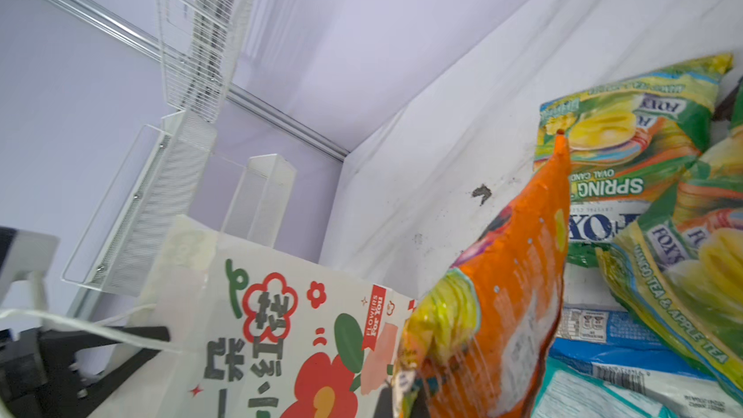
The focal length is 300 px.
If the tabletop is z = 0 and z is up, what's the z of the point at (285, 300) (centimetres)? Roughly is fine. 18
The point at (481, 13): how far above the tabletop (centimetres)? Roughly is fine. 2
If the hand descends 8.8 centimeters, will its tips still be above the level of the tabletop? yes
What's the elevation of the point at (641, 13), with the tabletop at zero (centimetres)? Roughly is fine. 0
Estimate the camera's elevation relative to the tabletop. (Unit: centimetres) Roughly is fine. 26
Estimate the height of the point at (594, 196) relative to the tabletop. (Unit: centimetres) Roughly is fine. 3
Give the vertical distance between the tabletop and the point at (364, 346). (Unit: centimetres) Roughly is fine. 9
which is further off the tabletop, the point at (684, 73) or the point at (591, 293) point at (684, 73)
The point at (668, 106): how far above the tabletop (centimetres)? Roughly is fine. 3
